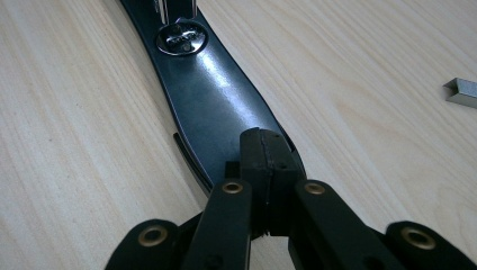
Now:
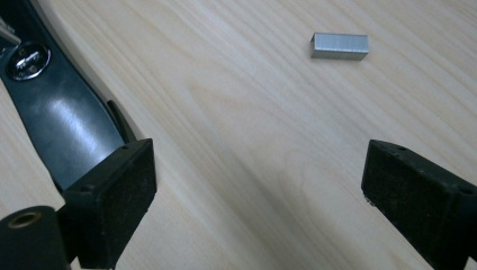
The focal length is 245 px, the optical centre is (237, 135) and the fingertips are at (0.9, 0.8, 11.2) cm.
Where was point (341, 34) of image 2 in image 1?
out of view
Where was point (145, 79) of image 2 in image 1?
[290, 86]
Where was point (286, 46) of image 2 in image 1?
[421, 85]
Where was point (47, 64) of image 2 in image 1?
[202, 46]
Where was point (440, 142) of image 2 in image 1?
out of view
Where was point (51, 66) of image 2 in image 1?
[205, 49]
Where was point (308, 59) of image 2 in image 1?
[443, 101]
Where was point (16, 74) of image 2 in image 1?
[165, 48]
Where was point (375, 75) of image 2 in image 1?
out of view
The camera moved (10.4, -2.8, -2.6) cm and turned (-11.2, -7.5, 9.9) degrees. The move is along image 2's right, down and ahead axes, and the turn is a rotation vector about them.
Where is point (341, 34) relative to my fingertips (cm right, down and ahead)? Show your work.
Match in image 1: out of view, so can't triangulate
Depth ≈ 15.3 cm
Right of the camera = (x - centre x) · depth / focal length = (341 - 237) · 15.3 / 245 = 6.5 cm
Down from the camera = (y - centre y) · depth / focal length = (34 - 135) · 15.3 / 245 = -6.3 cm
From the fingertips = (right, down, depth) - fingertips = (6.5, -6.3, 15.3) - (0.9, 0.8, 11.2) = (5.6, -7.1, 4.1) cm
Between the fingers? no
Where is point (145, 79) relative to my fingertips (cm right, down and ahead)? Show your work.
Match in image 1: (290, 86)
Lens distortion: small
Corrected for the turn = (290, 86) rotated by (11.2, 7.5, -9.9) degrees = (315, 18)
Disparity in x = 315 - 145 = 170 px
Pixels from centre = 315 - 237 = 78 px
Depth = (focal length · move right - pixels from centre · move ahead) / disparity = (245 · 10.4 - 78 · (-2.6)) / 170 = (2548 - (-202.8)) / 170 = 2750.8 / 170 = 16.2 cm
Right of the camera = (x - centre x) · depth / focal length = (145 - 237) · 16.2 / 245 = -6.1 cm
Down from the camera = (y - centre y) · depth / focal length = (79 - 135) · 16.2 / 245 = -3.7 cm
From the fingertips = (right, down, depth) - fingertips = (-6.1, -3.7, 16.2) - (0.9, 0.8, 11.2) = (-7.0, -4.5, 5.0) cm
Between the fingers? no
